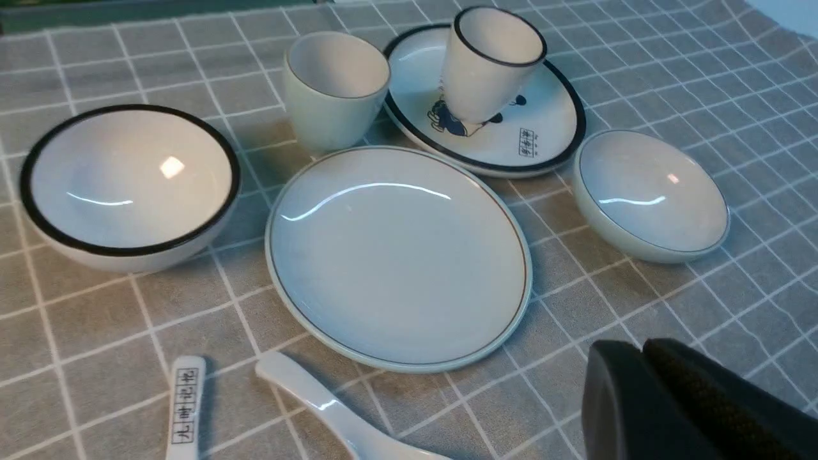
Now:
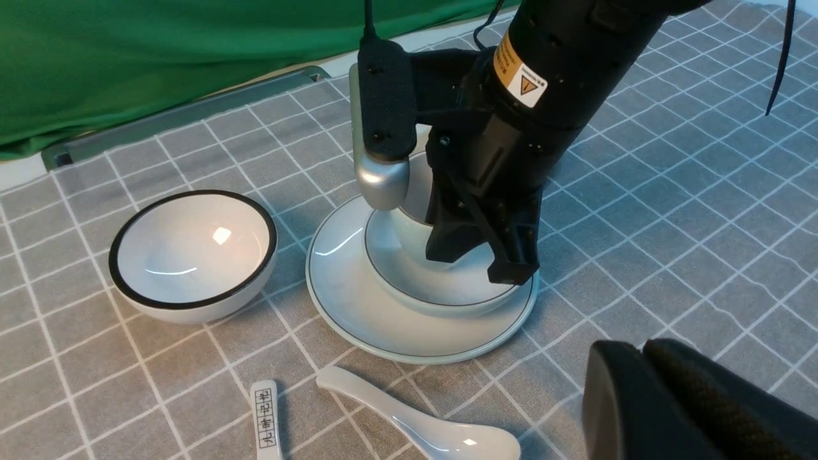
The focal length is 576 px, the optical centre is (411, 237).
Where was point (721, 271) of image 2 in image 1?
[717, 314]
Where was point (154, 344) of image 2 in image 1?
[62, 284]
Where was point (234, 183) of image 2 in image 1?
[197, 102]
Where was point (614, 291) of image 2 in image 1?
[606, 315]
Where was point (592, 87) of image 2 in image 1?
moved
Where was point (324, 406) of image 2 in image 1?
[260, 399]
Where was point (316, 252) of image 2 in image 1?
[282, 212]
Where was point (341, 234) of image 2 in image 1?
[316, 195]
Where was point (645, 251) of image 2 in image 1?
[644, 276]
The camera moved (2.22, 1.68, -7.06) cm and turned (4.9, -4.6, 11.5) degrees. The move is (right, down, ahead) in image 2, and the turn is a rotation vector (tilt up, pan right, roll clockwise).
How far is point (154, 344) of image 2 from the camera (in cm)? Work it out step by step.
In image 1: (62, 284)
Lens distortion: small
With the camera's turn undone = (62, 284) rotated by (-4.9, 4.6, -11.5) degrees = (138, 393)
Disparity in y = 393 - 344 = 49 px
Pixels from centre = 393 - 237 = 156 px
Depth = (focal length · move down - pixels from centre · move ahead) / disparity = (576 · 1.68 - 156 · (-7.06)) / 49 = (967.68 - (-1101.36)) / 49 = 2069.04 / 49 = 42.2 cm
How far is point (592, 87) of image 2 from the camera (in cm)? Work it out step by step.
In image 1: it moved, so can't triangulate
Depth by eye ≈ 25.6 cm
